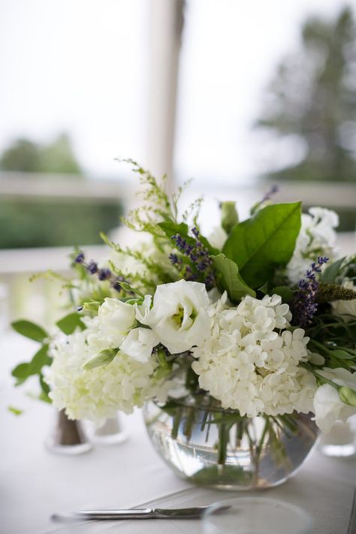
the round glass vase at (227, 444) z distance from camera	83.4 cm.
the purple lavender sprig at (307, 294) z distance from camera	77.0 cm.
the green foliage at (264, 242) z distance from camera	82.5 cm.
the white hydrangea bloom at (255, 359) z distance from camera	72.9 cm.
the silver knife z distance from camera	82.0 cm.
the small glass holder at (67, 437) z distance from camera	96.9 cm.
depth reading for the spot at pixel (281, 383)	74.5 cm.
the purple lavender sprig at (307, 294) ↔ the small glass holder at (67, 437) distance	38.5 cm.
